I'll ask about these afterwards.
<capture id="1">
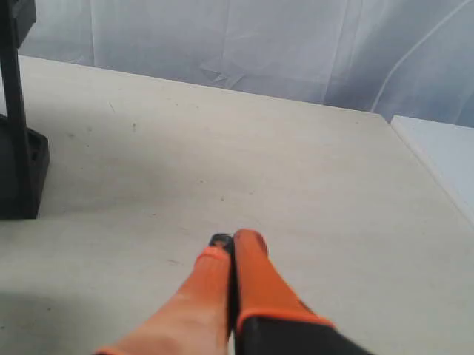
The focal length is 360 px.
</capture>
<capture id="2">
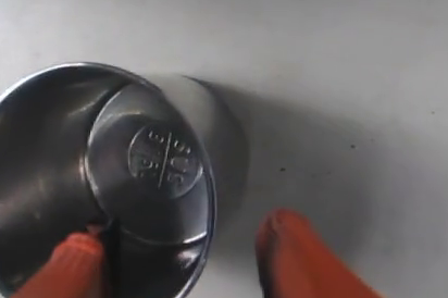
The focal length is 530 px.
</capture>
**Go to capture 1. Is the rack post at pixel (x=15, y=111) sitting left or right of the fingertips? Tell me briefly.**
left

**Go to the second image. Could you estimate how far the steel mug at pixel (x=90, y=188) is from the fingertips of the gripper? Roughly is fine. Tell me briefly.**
Estimated at 114 millimetres.

